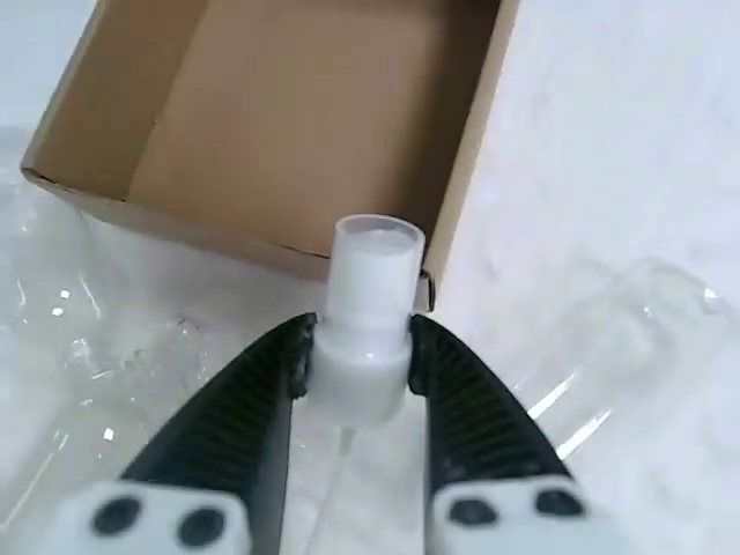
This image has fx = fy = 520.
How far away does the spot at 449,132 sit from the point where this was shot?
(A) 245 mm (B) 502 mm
A
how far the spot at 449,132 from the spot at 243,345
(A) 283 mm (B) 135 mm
B
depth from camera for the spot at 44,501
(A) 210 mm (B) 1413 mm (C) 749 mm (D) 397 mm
A
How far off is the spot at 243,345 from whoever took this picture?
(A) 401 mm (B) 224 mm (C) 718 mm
B
